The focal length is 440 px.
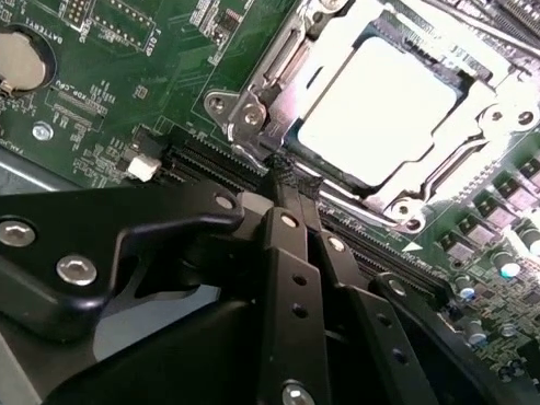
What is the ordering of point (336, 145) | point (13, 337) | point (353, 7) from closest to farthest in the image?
point (13, 337) < point (353, 7) < point (336, 145)

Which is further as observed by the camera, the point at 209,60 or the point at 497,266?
the point at 497,266

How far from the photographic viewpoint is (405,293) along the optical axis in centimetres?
11.7

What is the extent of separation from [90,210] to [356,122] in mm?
98

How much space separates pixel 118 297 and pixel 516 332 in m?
0.204

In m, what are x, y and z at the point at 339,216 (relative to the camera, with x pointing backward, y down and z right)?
(-0.182, 0.006, 0.028)

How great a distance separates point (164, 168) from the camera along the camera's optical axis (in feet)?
0.537

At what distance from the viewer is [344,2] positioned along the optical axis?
0.440ft

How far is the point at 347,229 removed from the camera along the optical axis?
184 mm

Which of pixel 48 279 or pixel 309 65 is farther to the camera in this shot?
pixel 309 65

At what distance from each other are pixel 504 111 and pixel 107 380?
0.483 ft

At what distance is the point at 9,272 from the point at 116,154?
0.365 feet

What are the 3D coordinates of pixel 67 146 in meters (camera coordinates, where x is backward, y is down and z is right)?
(-0.168, -0.022, -0.080)

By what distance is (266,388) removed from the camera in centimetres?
6.1

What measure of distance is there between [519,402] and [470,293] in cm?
10.8

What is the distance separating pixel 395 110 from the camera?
5.87 inches

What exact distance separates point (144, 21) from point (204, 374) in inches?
4.71

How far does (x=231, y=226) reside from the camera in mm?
109

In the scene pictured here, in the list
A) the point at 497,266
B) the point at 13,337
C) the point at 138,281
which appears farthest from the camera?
the point at 497,266

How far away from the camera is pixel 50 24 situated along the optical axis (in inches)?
5.69

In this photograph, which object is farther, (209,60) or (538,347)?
(538,347)

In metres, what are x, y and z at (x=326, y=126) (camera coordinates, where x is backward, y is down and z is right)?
(-0.153, -0.026, 0.020)

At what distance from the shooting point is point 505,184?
0.171 meters
